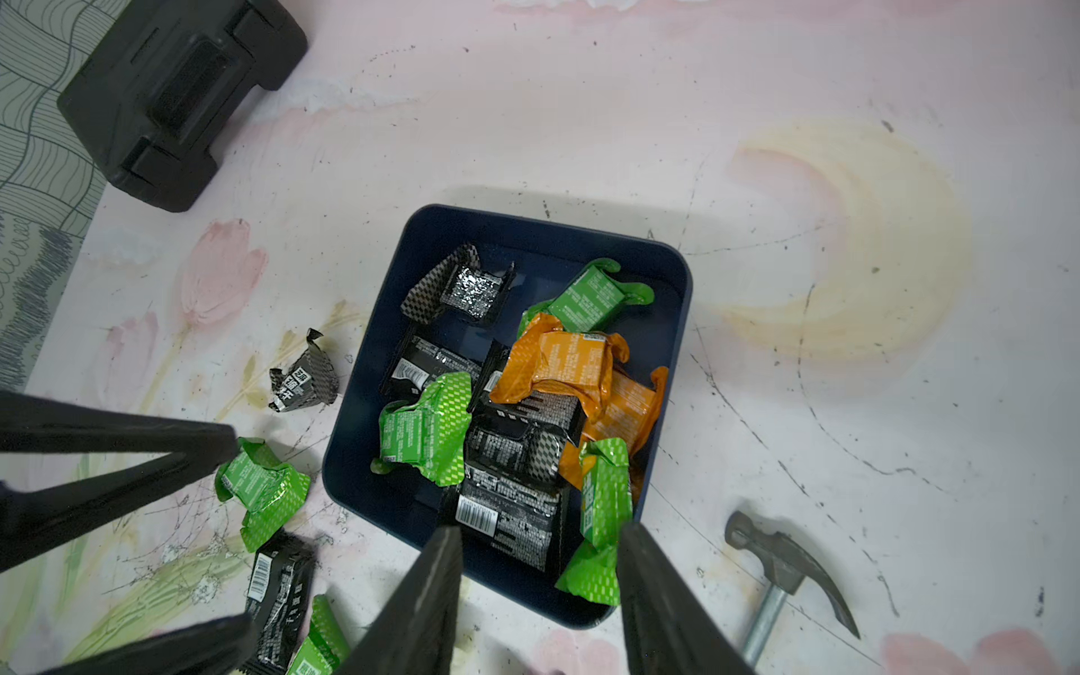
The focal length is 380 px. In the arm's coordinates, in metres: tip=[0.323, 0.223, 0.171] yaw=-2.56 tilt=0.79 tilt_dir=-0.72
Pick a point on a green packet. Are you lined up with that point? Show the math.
Green packet: at (256, 479)
Spot straight below the gripper: (591, 500)
Gap right in the image ≈ -0.262 m
Gap up in the image ≈ 0.001 m
Image right, in the arm's axes = (cos(yaw), sin(yaw)) = (cos(-2.56), sin(-2.56)) = (-0.836, -0.549)
Image up, in the arm's axes = (-sin(yaw), cos(yaw)) = (0.549, -0.836)
Move = gap right * image right + gap up * image up = -0.262 * (-0.836, -0.549) + 0.001 * (0.549, -0.836) = (0.220, 0.143) m
Goal = tip + move = (0.323, 0.223) + (0.220, 0.143) = (0.543, 0.366) m
Distance to move = sqrt(0.220^2 + 0.143^2) = 0.262 m
Lined up (within 0.02 m)? 0.262 >= 0.02, so no
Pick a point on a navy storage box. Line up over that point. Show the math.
Navy storage box: at (549, 249)
Spot straight below the gripper: (591, 500)
Gap right in the image ≈ -0.027 m
Gap up in the image ≈ 0.150 m
Image right, in the arm's axes = (cos(yaw), sin(yaw)) = (cos(-2.56), sin(-2.56)) = (-0.836, -0.549)
Image up, in the arm's axes = (-sin(yaw), cos(yaw)) = (0.549, -0.836)
Move = gap right * image right + gap up * image up = -0.027 * (-0.836, -0.549) + 0.150 * (0.549, -0.836) = (0.105, -0.111) m
Goal = tip + move = (0.323, 0.223) + (0.105, -0.111) = (0.428, 0.112) m
Distance to move = sqrt(0.105^2 + (-0.111)^2) = 0.153 m
Lined up to begin with (within 0.02 m)? 0.153 >= 0.02, so no
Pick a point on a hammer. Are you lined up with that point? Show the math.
Hammer: at (789, 563)
Spot straight below the gripper: (591, 500)
Gap right in the image ≈ 0.096 m
Gap up in the image ≈ -0.029 m
Image right, in the arm's axes = (cos(yaw), sin(yaw)) = (cos(-2.56), sin(-2.56)) = (-0.836, -0.549)
Image up, in the arm's axes = (-sin(yaw), cos(yaw)) = (0.549, -0.836)
Move = gap right * image right + gap up * image up = 0.096 * (-0.836, -0.549) + (-0.029) * (0.549, -0.836) = (-0.096, -0.028) m
Goal = tip + move = (0.323, 0.223) + (-0.096, -0.028) = (0.227, 0.195) m
Distance to move = sqrt((-0.096)^2 + (-0.028)^2) = 0.100 m
Lined up (within 0.02 m)? 0.100 >= 0.02, so no
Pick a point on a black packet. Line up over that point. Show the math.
Black packet: at (279, 586)
Spot straight below the gripper: (591, 500)
Gap right in the image ≈ -0.226 m
Gap up in the image ≈ -0.065 m
Image right, in the arm's axes = (cos(yaw), sin(yaw)) = (cos(-2.56), sin(-2.56)) = (-0.836, -0.549)
Image up, in the arm's axes = (-sin(yaw), cos(yaw)) = (0.549, -0.836)
Move = gap right * image right + gap up * image up = -0.226 * (-0.836, -0.549) + (-0.065) * (0.549, -0.836) = (0.153, 0.178) m
Goal = tip + move = (0.323, 0.223) + (0.153, 0.178) = (0.476, 0.401) m
Distance to move = sqrt(0.153^2 + 0.178^2) = 0.235 m
Lined up to begin with (within 0.02 m)? 0.235 >= 0.02, so no
